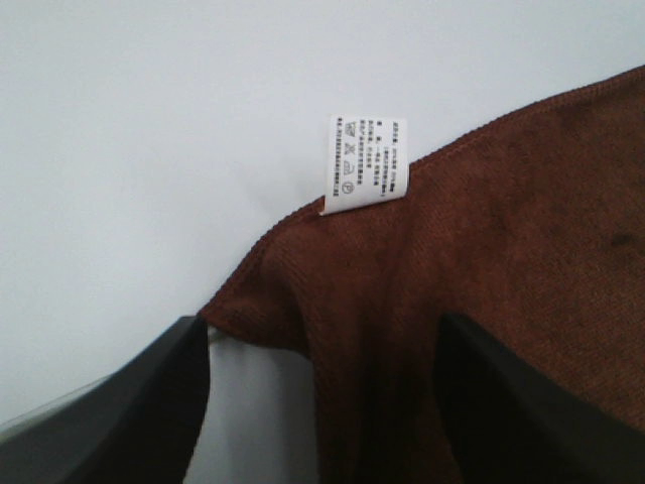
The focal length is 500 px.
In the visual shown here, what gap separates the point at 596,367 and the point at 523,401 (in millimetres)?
79

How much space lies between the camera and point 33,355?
16.2 cm

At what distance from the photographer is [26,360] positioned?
161 millimetres

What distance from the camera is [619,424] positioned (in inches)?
2.92

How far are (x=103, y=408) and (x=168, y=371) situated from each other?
0.050 feet

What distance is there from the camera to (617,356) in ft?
0.472

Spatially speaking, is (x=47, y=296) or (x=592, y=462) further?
(x=47, y=296)

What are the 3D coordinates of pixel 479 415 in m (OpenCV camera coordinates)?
(0.030, 0.037, 0.094)

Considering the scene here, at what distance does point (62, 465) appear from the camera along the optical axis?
0.062 m

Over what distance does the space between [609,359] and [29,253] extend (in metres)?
0.196

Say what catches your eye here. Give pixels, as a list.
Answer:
- tag (368, 162)

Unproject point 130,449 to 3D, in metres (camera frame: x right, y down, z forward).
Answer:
(-0.028, 0.034, 0.074)

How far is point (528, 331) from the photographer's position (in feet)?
0.497

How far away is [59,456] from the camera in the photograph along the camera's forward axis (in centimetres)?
6.4

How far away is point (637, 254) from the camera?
16.3cm

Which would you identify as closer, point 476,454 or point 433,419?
point 476,454

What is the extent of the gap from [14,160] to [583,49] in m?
0.249

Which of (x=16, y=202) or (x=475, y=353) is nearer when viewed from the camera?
(x=475, y=353)
